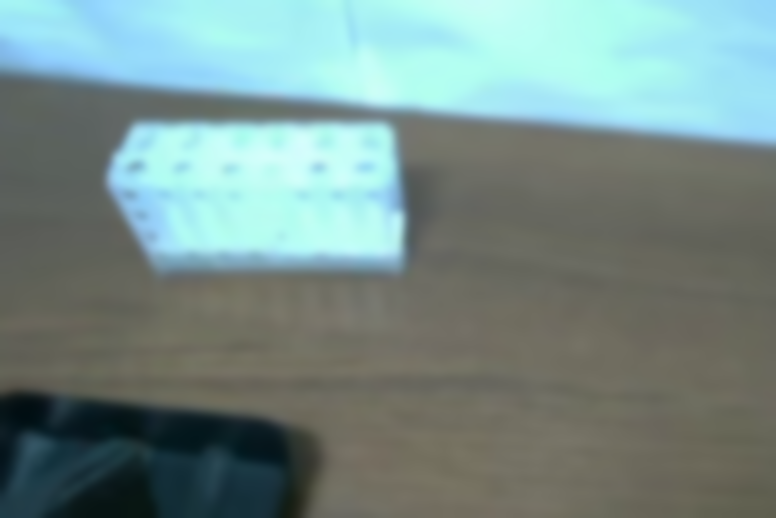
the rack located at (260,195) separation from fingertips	0.393 m.
